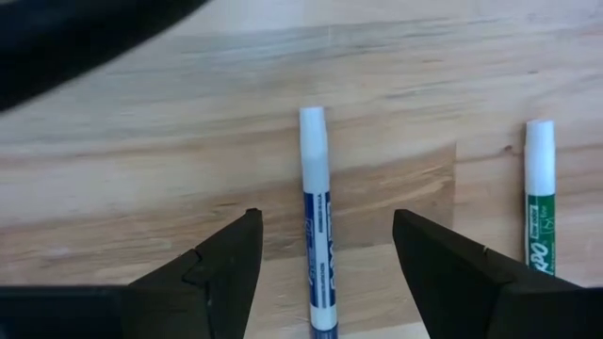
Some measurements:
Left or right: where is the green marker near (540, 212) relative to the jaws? The answer is right.
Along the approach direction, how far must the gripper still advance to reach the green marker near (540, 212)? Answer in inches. Still 0.7 in.
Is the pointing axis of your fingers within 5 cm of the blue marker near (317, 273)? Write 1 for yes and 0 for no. 1
